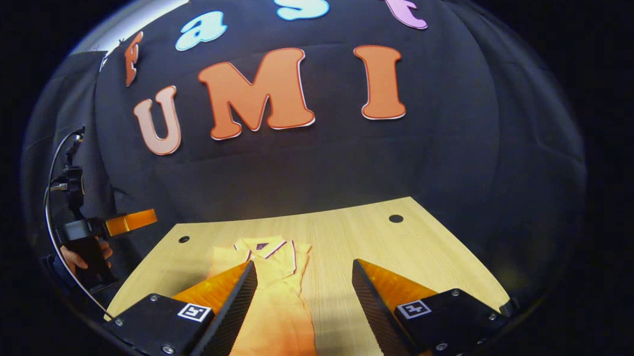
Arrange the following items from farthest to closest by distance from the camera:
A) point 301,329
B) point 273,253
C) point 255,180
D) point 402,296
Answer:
1. point 255,180
2. point 273,253
3. point 301,329
4. point 402,296

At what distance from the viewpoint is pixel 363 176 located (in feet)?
2.271

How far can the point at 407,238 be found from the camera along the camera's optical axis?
50.4 centimetres

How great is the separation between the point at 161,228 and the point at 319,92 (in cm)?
90.0

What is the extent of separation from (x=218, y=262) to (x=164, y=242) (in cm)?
35.1

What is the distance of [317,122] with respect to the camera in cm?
58.8

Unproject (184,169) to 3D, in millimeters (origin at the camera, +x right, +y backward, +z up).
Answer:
(-519, -628, 45)

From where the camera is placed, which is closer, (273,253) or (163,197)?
(273,253)

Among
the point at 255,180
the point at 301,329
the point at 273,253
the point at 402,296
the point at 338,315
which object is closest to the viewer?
the point at 402,296

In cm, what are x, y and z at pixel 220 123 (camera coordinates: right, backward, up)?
(-31.8, -56.1, 21.3)

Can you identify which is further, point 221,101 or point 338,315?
point 221,101

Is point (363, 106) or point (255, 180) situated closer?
point (363, 106)

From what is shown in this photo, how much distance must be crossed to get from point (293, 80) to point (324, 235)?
1.844ft

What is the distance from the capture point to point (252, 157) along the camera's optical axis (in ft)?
2.070

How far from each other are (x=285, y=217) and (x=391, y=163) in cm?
47.2

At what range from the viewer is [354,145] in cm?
63.1

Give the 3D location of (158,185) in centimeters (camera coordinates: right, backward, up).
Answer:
(-69.9, -63.9, -3.0)

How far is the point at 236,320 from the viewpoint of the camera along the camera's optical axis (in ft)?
0.247

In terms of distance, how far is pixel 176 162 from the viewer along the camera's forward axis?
0.611 meters

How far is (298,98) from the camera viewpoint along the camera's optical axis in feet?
1.787

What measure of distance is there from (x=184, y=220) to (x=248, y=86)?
0.724 meters

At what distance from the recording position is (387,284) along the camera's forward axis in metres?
0.100

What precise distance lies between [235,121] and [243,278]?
58.3cm
